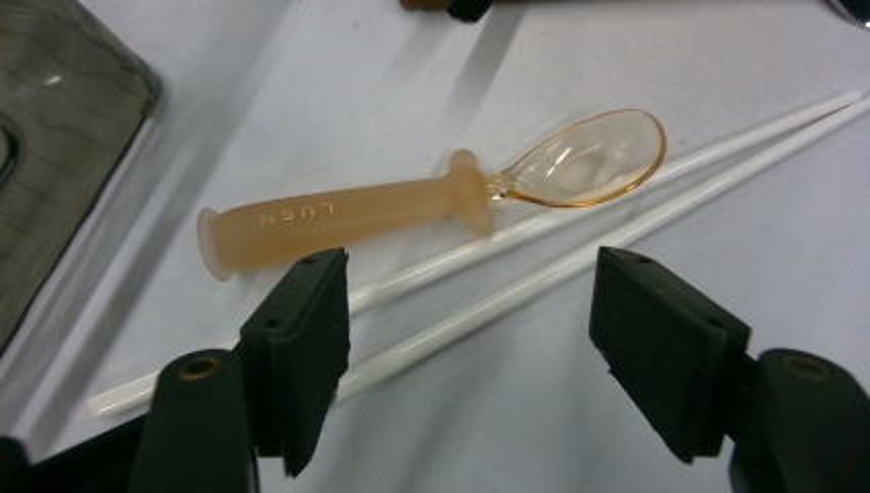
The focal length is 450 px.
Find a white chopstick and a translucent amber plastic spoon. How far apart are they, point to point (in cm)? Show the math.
White chopstick: pixel (128, 395), depth: about 12.7 cm
Translucent amber plastic spoon: pixel (600, 157), depth: about 13.8 cm
Difference in the image plane: about 15.6 cm
Depth difference = 13.8 - 12.7 = 1.1 cm
Straight-line distance = sqrt(difference in the image plane^2 + depth difference^2) = sqrt(15.6^2 + 1.1^2) = 15.6 cm
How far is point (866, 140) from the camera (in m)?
0.140
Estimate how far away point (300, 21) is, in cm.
14.4
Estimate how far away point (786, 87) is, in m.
0.142
